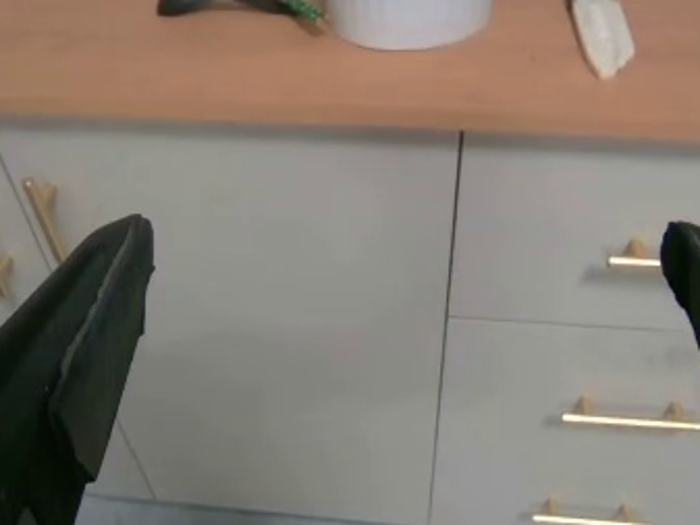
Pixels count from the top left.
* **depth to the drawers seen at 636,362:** 69.7 cm
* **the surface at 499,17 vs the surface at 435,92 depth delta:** 10.1 cm
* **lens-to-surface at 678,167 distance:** 53.2 cm
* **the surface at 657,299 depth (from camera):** 63.4 cm
